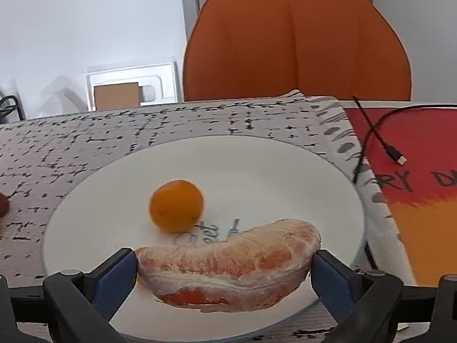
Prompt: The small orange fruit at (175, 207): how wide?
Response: 3.8 cm

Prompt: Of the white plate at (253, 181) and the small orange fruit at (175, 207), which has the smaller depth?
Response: the small orange fruit

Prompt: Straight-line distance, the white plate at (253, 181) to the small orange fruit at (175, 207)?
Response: 7.3 cm

